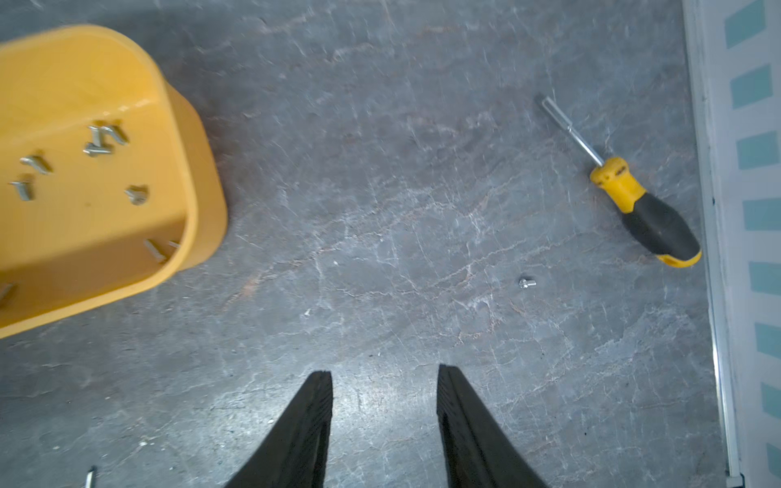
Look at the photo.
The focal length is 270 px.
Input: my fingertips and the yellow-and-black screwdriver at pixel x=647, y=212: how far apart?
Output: 0.272 meters.
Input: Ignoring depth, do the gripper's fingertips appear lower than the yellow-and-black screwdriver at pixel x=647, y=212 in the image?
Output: Yes.
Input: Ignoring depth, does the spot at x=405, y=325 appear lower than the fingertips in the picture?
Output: No.
